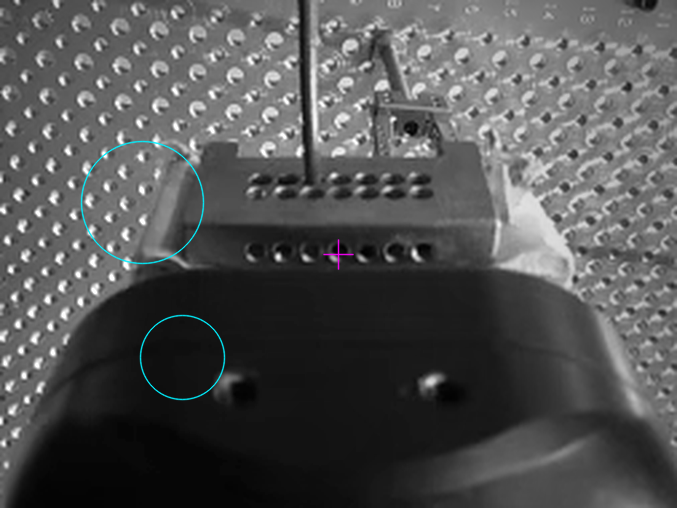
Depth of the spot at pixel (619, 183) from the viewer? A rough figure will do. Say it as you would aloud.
Forty-seven centimetres
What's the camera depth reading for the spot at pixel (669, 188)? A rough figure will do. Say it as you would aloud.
Forty-seven centimetres
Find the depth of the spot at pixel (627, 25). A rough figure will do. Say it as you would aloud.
Forty-two centimetres
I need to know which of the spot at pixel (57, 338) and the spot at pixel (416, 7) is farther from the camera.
The spot at pixel (57, 338)
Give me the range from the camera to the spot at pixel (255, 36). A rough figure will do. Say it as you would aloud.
Forty-two centimetres
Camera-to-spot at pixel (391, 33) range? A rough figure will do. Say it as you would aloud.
Forty-two centimetres
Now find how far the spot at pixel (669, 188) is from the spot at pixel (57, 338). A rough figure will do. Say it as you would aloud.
Thirty-eight centimetres
